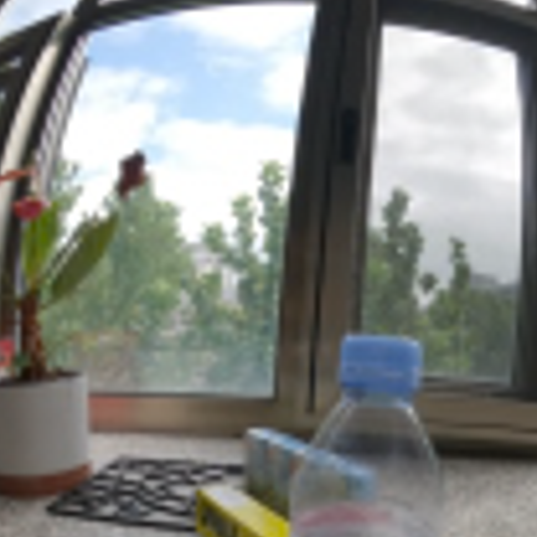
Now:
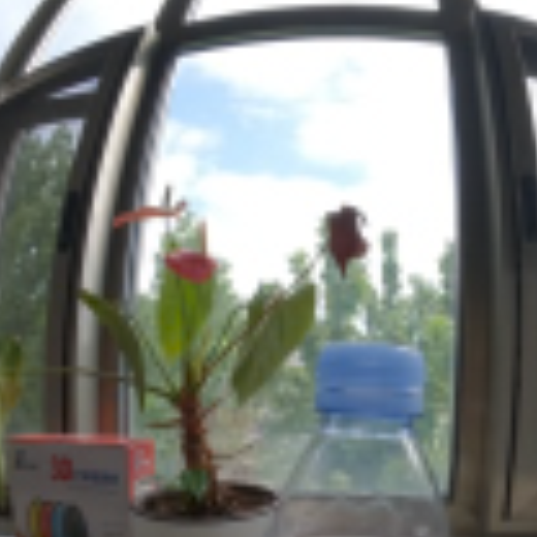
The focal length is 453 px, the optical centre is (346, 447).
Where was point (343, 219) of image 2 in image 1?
[132, 162]
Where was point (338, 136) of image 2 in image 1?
[201, 91]
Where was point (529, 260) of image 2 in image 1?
[341, 183]
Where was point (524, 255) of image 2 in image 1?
[337, 178]
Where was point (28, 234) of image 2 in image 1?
out of view
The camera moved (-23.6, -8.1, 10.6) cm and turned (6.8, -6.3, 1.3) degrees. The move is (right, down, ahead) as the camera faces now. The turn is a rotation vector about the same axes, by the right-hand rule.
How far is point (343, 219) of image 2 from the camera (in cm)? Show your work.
Match in image 1: (132, 162)
Lens distortion: too large to triangulate
Estimated depth ≈ 42.6 cm
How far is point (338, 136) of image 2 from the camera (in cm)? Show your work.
Match in image 1: (201, 91)
Lens distortion: too large to triangulate
Estimated depth ≈ 73.2 cm
